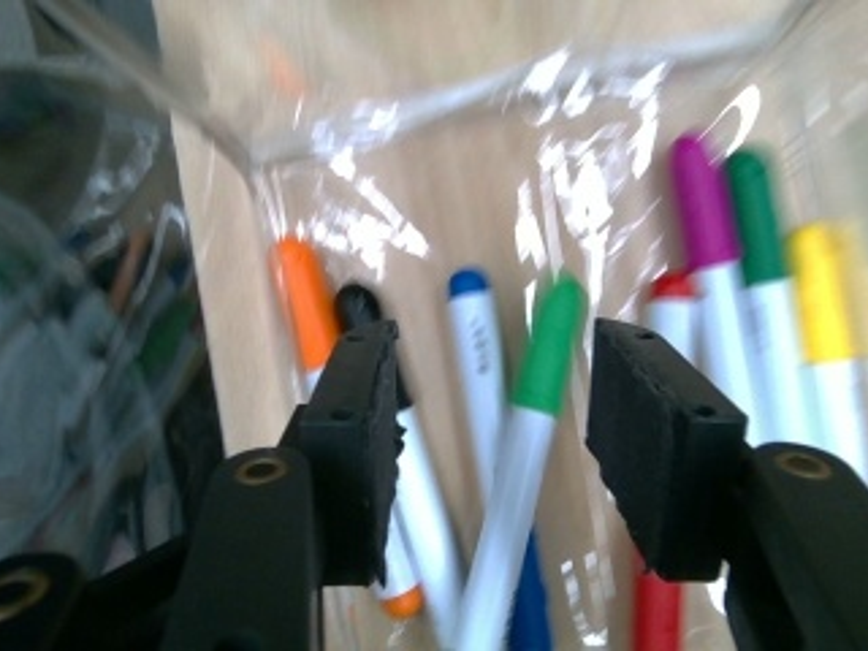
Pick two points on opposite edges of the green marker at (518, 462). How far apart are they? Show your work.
Real size: about 1.6 cm
Edges: (500, 457), (544, 469)
Size in the image = sqrt((544 - 500)^2 + (469 - 457)^2) = 46 px
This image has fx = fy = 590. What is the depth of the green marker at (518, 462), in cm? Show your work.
Depth = focal length * real size / size in the image = 590 * 1.6 / 46 = 20.5 cm
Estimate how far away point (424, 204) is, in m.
0.212
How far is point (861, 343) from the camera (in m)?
0.196
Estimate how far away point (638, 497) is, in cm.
8.3
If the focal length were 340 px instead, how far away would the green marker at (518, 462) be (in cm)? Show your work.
Depth = focal length * real size / size in the image = 340 * 1.6 / 46 = 11.8 cm
